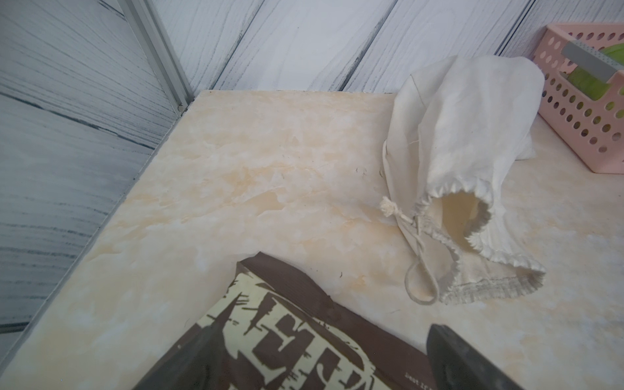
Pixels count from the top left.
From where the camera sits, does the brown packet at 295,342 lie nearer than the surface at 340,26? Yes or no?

Yes.

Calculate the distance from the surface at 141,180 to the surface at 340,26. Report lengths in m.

0.317 metres.

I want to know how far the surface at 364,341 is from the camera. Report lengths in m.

0.137 metres.

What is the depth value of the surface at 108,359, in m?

0.145 metres.

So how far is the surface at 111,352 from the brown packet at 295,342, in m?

0.133 metres.

